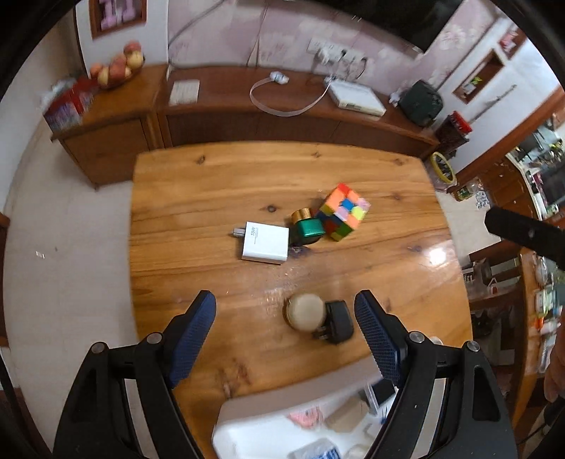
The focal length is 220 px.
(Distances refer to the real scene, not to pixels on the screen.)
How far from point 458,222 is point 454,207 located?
0.154 metres

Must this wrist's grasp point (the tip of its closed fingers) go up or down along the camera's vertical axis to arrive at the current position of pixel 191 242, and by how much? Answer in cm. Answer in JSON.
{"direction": "up", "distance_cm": 2.6}

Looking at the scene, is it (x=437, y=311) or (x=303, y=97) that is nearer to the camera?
(x=437, y=311)

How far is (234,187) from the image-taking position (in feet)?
1.009

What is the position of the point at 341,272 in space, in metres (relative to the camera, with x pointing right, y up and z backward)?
(0.084, -0.054, -0.306)

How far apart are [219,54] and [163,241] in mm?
1091

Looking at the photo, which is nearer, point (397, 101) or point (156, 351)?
point (156, 351)

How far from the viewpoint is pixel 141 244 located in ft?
0.803

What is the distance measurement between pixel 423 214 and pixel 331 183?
0.776 feet

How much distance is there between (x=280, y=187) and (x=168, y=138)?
0.824 m

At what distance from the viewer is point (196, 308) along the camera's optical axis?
0.091 metres

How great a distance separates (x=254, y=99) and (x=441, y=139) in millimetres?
1376

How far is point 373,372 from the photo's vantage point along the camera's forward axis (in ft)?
0.652

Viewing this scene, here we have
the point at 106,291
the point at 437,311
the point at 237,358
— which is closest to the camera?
the point at 237,358

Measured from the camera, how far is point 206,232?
0.901 feet

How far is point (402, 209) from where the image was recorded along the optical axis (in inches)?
15.25

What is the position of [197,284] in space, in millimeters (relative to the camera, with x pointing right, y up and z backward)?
(-106, -61, -250)

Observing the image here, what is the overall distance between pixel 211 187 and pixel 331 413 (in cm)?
37.1

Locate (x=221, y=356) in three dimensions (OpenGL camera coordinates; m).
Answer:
(-0.075, -0.147, -0.228)

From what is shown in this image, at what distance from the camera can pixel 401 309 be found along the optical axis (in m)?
0.313

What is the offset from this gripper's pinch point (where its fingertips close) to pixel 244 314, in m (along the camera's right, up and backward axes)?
(-0.048, -0.063, -0.123)

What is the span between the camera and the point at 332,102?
92.5 centimetres

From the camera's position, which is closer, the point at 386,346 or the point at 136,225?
the point at 386,346

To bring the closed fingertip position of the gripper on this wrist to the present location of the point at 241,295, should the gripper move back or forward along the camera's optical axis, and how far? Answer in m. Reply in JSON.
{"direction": "forward", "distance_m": 0.130}

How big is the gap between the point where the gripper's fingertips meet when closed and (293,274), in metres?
0.158

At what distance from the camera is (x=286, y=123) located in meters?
0.920

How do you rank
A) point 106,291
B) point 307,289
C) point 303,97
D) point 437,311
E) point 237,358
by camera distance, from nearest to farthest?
point 237,358, point 307,289, point 437,311, point 106,291, point 303,97
